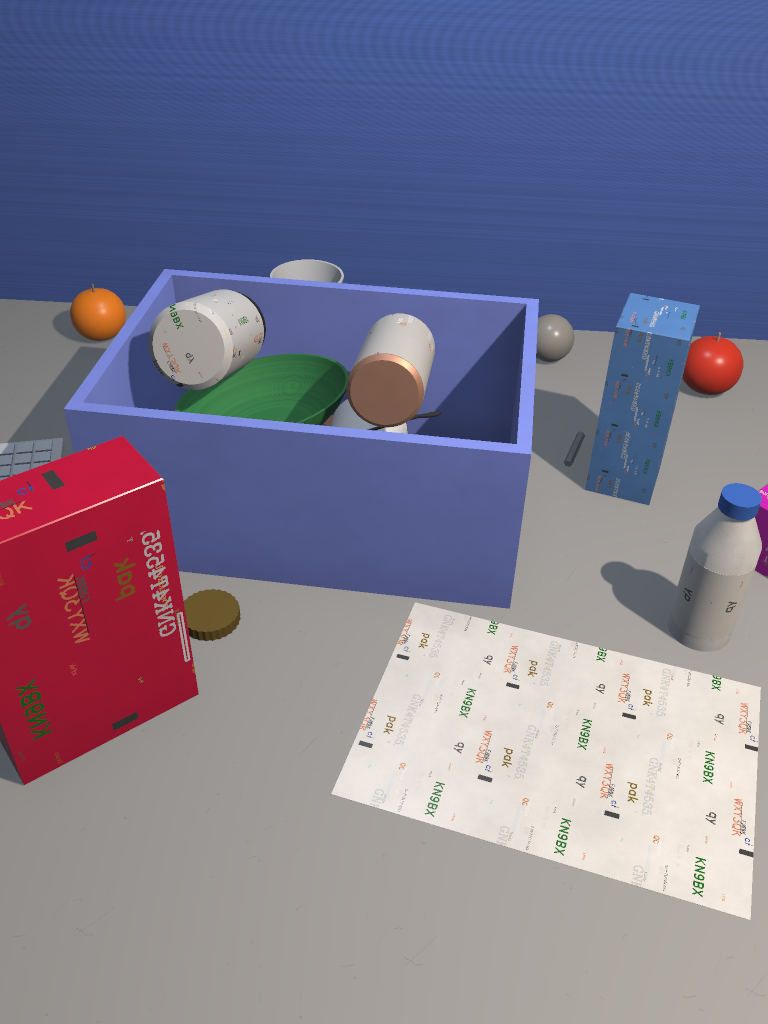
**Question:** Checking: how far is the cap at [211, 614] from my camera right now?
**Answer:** about 836 millimeters

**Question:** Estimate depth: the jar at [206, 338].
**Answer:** about 841 millimeters

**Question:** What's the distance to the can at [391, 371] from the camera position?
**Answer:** about 805 millimeters

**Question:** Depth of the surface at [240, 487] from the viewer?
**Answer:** about 819 millimeters

